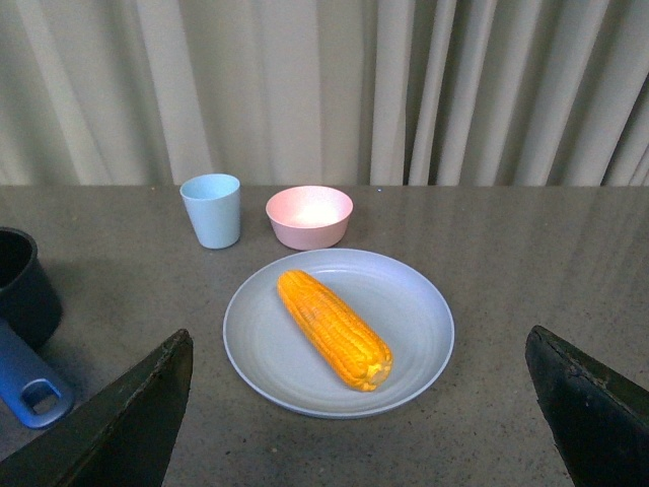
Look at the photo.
| the plate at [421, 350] relative offset (hand frame) | right 86 millimetres, then down 215 millimetres, then forward 217 millimetres |
| the corn depth estimate | 365 millimetres |
